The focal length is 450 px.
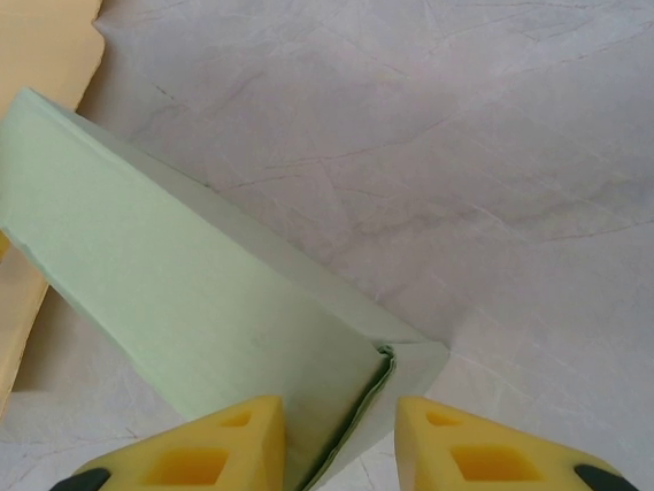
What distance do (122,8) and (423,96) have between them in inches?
8.56

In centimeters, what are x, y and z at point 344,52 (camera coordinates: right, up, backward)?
(0.9, 9.8, -23.0)

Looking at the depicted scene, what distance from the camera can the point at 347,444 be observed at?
97mm

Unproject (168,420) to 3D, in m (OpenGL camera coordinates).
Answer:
(-0.078, -0.086, -0.221)

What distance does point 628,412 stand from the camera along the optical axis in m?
0.157

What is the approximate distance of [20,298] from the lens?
27.4 cm

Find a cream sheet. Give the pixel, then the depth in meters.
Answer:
(22,24), 0.332 meters

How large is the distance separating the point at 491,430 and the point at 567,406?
4.49 inches

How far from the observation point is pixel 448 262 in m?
0.190

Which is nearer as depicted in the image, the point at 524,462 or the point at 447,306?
the point at 524,462

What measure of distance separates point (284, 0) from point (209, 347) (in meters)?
0.216

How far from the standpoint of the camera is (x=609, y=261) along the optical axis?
16.8cm

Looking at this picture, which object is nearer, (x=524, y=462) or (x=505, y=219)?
(x=524, y=462)

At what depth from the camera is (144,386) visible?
23.0 cm

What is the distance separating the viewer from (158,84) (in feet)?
0.890

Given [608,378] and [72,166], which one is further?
[608,378]

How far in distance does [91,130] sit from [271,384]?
3.86 inches

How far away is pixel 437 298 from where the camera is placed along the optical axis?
0.188 meters
